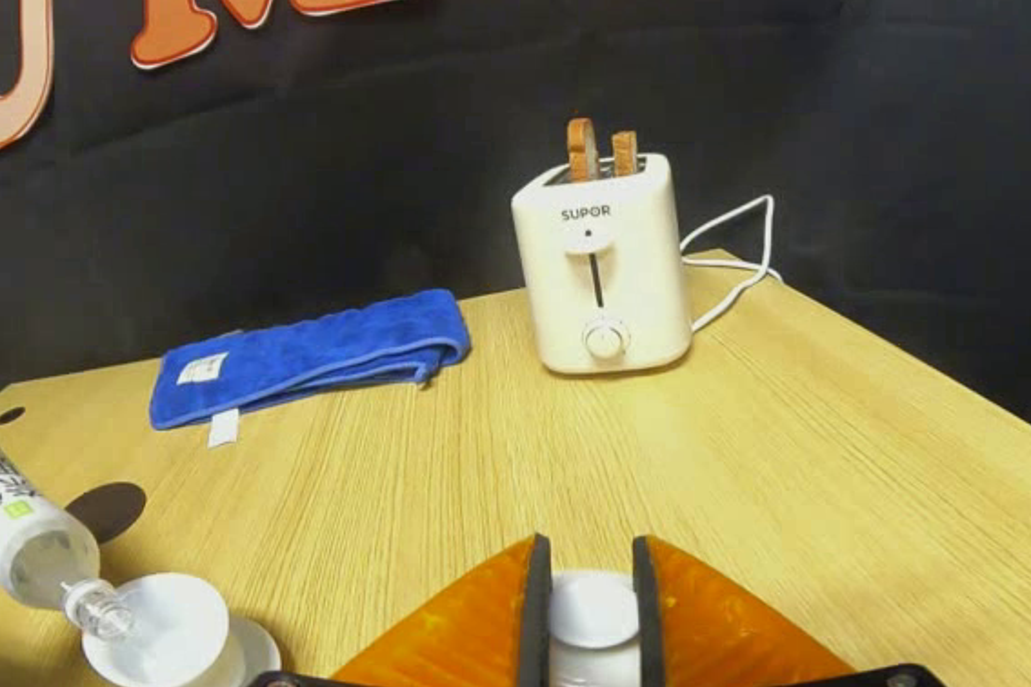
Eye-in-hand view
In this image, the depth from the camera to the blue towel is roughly 54.1 cm.
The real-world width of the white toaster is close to 12.1 cm.
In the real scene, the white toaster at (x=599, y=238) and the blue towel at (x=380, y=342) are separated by 26.0 cm, point to point.
